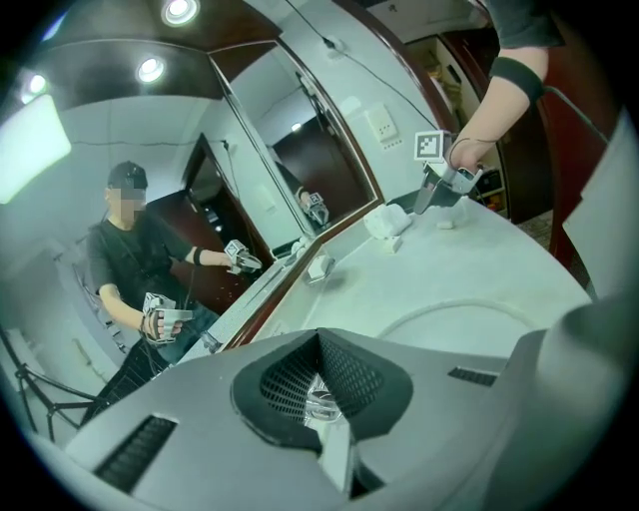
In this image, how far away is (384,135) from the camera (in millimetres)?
499

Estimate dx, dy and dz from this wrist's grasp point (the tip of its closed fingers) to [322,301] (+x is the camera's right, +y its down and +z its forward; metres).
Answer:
(0.012, 0.092, 0.320)

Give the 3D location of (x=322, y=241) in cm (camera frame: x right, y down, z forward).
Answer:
(2.5, -4.3, 55.3)

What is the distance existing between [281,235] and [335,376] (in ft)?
3.18

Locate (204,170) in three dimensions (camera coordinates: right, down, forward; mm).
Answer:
(-968, -716, 1029)

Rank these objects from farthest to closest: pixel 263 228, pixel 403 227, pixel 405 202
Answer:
pixel 263 228, pixel 405 202, pixel 403 227

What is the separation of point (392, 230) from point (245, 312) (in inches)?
27.63

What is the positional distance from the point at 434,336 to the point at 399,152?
2.194ft

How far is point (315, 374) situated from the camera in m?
0.10

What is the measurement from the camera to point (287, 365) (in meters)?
0.07

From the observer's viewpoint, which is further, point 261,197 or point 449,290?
point 261,197

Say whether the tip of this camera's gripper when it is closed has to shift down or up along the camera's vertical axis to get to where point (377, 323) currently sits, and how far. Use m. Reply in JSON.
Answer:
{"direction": "down", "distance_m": 0.091}

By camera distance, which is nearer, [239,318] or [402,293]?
[402,293]

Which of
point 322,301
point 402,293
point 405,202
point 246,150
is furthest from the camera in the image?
point 246,150

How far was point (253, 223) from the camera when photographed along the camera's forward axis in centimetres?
104.2

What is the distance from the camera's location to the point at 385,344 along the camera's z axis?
7.7cm

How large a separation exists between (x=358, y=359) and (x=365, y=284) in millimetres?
356

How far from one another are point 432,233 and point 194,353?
1071 millimetres

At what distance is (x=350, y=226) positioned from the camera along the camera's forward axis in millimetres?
588

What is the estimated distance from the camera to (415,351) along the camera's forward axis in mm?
64

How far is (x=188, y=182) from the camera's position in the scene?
1.17 m

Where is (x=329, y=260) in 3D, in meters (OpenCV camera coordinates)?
(0.039, 0.024, 0.427)

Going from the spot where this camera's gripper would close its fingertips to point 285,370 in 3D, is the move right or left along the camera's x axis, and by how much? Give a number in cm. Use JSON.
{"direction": "left", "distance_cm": 2.5}

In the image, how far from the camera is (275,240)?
104.2 centimetres

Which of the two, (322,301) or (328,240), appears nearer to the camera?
(322,301)

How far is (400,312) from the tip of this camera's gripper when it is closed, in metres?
0.24

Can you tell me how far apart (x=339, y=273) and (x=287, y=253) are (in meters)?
0.62
